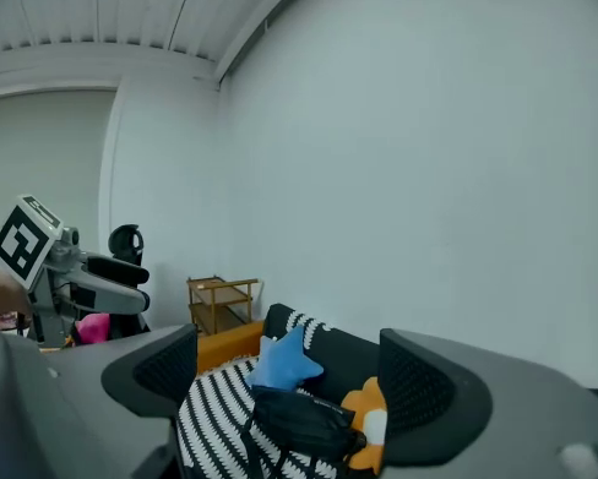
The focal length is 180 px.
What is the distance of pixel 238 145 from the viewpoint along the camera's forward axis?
131.8cm

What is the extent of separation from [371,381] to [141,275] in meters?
0.676

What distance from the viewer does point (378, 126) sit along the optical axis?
0.556 m

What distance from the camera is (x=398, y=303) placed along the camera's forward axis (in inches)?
21.38

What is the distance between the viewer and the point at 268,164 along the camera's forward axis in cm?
103.4

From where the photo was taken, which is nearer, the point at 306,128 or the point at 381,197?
the point at 381,197

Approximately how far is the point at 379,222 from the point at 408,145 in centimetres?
26.3

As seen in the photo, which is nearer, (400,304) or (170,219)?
(400,304)

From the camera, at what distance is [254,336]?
922mm

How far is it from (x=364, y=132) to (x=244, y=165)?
917 millimetres

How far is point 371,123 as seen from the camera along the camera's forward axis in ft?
1.870

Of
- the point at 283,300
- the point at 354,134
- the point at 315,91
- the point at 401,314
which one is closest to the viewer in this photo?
the point at 401,314

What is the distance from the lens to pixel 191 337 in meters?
0.072

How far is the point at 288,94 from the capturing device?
879 millimetres

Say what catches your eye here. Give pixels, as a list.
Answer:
- backpack (304, 423)

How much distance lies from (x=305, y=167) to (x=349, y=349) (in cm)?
79.1

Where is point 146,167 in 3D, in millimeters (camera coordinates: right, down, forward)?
(-1239, -598, 1184)

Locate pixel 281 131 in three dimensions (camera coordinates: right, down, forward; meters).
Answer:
(-0.095, -0.599, 0.939)
